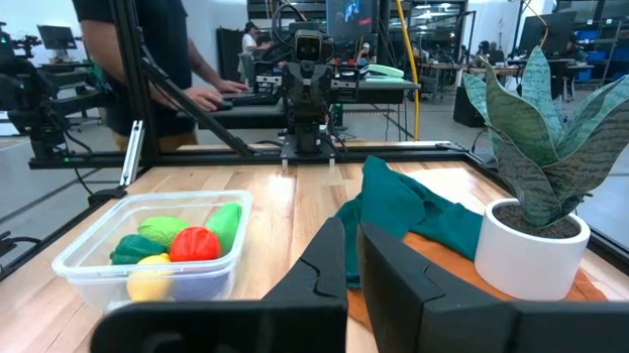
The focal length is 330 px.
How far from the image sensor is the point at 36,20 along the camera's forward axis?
364.2 centimetres

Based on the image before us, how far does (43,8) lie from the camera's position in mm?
3660

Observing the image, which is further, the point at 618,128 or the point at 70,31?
the point at 70,31

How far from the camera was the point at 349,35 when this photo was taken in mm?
1195

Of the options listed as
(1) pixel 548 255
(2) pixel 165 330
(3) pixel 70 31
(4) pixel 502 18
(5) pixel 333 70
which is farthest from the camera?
(4) pixel 502 18

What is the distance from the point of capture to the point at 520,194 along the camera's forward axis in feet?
1.086

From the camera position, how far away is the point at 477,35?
467.0cm

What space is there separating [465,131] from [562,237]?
4175 millimetres

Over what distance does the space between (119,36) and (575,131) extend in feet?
2.478

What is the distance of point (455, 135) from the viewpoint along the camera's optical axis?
394.6cm

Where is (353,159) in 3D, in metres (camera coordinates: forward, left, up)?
(0.782, -0.094, 0.040)

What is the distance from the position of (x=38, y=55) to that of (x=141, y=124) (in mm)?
4235

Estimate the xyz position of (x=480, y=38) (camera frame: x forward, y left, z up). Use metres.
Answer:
(4.662, -2.380, 1.980)

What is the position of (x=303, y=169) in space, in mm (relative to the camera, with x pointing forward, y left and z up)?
(732, 25, 14)

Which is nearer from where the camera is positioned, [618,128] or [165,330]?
[165,330]

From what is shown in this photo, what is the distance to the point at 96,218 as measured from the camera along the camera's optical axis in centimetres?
52.0

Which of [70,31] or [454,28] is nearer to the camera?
[70,31]

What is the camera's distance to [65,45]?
150.13 inches

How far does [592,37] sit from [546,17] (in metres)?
0.973

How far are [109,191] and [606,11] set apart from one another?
19.927 ft

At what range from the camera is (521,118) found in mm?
281

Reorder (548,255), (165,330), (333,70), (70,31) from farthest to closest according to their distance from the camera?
1. (70,31)
2. (333,70)
3. (548,255)
4. (165,330)

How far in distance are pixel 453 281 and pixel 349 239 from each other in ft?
0.097
